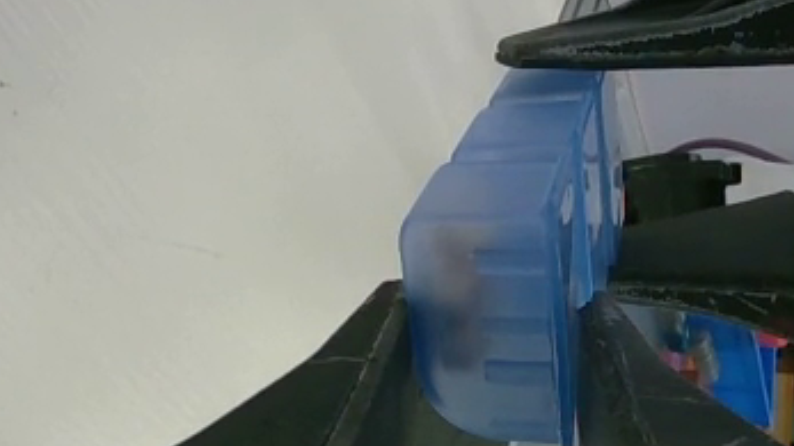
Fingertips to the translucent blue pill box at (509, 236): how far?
around 3.1 cm
